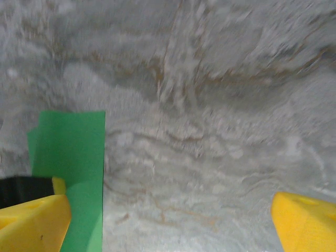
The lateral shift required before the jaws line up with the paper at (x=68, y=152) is 5 inches to the left.
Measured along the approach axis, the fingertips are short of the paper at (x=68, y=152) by 7 inches.
